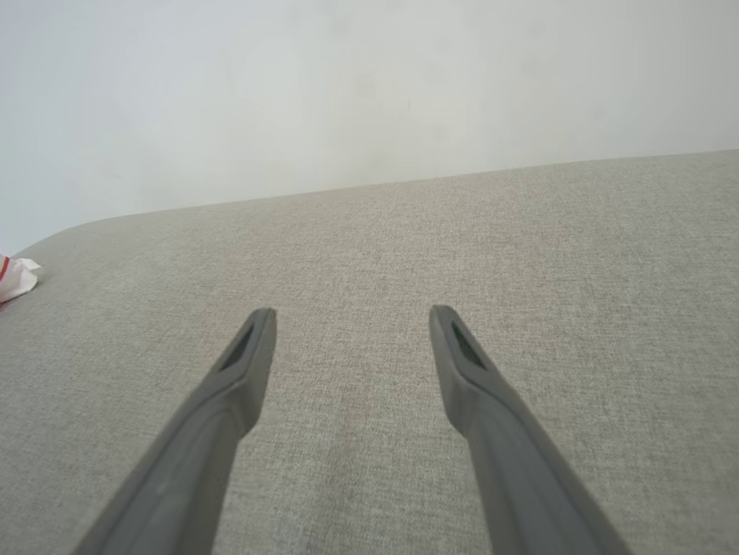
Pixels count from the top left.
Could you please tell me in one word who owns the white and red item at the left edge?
Unknown
The point at [341, 426] or the pale wall @ [365, 90], farther from camera? Reply in plain English.
Of the point at [341, 426] and the pale wall @ [365, 90], the camera is farther from the pale wall @ [365, 90].
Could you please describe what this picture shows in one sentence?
Two grey gripper fingers reach over a mostly empty, greyish-beige textured surface with a pale wall behind it, and a white and red item is partly visible at the left edge.
Depth of the point at [509, 155] from the viewer in m? Reply in plain English.
Relative to the camera, the point at [509, 155] sits at a depth of 0.508 meters.
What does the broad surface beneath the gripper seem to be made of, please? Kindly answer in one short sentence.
It seems to be made of woven fabric.
Say the depth of the point at [144, 186]. In m, please. Reply in plain English.
The point at [144, 186] lies at roughly 0.691 meters from the camera.
